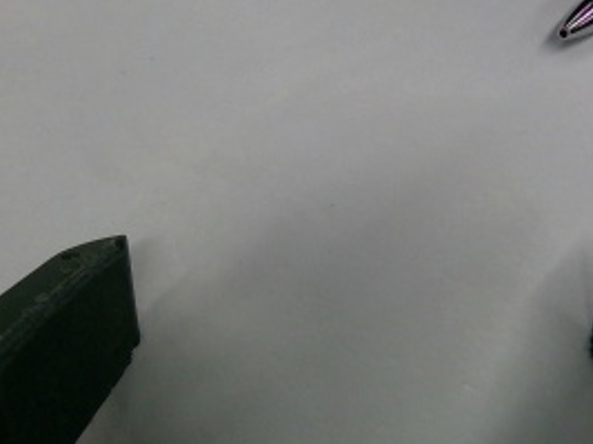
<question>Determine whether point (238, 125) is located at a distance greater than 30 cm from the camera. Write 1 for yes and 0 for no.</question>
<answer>0</answer>
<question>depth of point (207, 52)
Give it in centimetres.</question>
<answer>13.5 cm</answer>
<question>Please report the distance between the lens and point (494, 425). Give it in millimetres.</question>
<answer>90 mm</answer>
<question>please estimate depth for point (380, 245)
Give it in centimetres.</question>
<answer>10.7 cm</answer>
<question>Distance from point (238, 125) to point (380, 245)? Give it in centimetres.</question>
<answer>4.8 cm</answer>
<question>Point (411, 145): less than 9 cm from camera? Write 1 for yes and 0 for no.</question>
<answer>0</answer>
